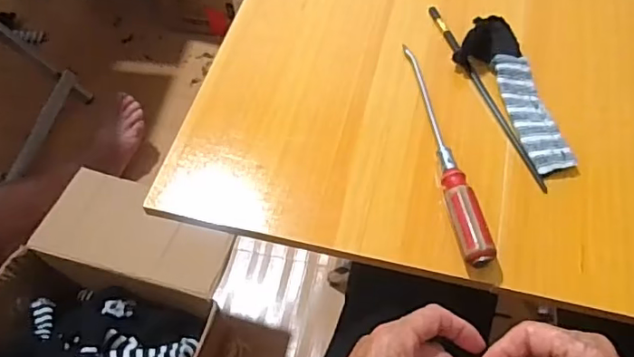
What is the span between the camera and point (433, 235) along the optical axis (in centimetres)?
44.7

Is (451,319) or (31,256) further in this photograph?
(31,256)

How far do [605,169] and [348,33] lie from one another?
280 mm

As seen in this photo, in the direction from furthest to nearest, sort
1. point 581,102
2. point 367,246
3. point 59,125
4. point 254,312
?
point 59,125 > point 254,312 > point 581,102 > point 367,246

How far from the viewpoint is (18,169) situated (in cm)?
106.4

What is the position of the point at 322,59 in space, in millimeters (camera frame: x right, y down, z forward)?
(6, -122, 556)

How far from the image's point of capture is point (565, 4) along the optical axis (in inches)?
22.99

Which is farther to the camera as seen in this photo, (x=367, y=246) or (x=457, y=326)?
(x=367, y=246)

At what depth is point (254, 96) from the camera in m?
0.53

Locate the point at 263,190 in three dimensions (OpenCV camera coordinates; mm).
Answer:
(-47, 11, 475)

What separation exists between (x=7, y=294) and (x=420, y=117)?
0.60m

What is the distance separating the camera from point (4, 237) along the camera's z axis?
84.8 cm

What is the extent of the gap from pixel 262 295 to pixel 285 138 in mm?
533

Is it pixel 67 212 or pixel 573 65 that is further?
pixel 67 212

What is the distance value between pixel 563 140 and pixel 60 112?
1.03 m

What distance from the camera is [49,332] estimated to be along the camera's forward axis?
742mm

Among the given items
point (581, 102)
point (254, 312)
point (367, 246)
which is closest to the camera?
point (367, 246)

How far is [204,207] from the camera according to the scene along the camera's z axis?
1.518 ft

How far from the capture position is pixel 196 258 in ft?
2.36

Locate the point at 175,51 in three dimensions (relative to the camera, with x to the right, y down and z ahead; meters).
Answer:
(-0.353, -0.317, 1.356)

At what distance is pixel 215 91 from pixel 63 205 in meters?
0.38

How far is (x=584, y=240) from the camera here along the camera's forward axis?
43.6 centimetres

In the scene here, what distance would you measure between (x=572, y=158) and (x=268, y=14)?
1.117 feet
